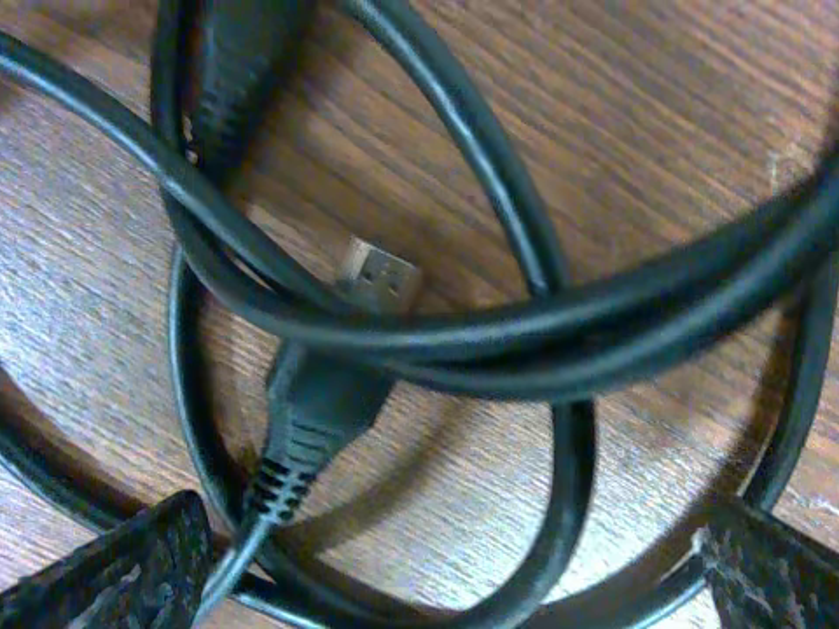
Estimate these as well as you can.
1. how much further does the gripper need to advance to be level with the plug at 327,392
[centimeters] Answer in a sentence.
The forward distance from the fingertips along the gripper's pointing direction to the plug at 327,392 is 0.9 centimeters.
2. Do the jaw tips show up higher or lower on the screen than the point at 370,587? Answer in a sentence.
The jaw tips are higher in the image.
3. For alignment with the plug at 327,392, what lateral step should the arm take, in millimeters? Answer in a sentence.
The lateral offset of the plug at 327,392 from the gripper fingertips is 22 millimeters to the left.
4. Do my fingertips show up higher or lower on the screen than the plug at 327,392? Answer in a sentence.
In the photo, the fingertips appear lower than the plug at 327,392.
